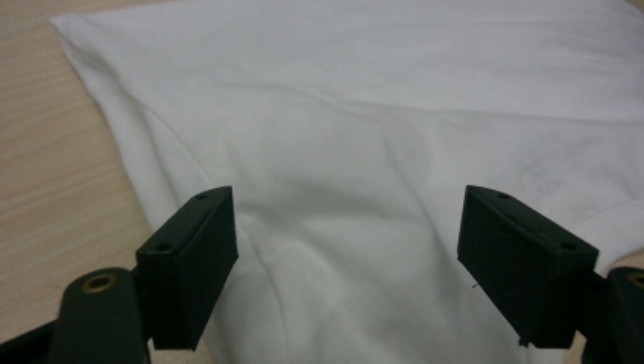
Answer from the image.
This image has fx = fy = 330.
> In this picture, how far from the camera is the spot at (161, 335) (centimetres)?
Close to 6.8 cm.
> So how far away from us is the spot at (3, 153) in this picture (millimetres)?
That's 139 mm.
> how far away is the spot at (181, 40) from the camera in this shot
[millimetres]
The spot at (181, 40) sits about 190 mm away.
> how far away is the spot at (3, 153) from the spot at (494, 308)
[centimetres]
They're about 20.3 cm apart.
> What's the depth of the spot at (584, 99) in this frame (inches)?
6.9 in.
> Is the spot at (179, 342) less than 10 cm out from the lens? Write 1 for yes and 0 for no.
1
